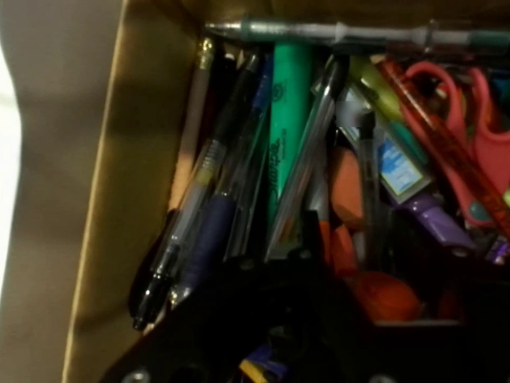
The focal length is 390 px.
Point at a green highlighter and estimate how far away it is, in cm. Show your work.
Position in the image: (291, 80)
Edges: (270, 132), (301, 134)
Apparent span = √((301 − 270)² + (134 − 132)²) = 31 px
Physical span ≈ 1.5 cm
Depth = focal length × physical span ÷ apparent span = 390 × 1.5 ÷ 31 = 18.9 cm
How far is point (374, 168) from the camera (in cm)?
16.8
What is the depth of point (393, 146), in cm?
16.6
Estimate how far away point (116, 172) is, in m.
0.136
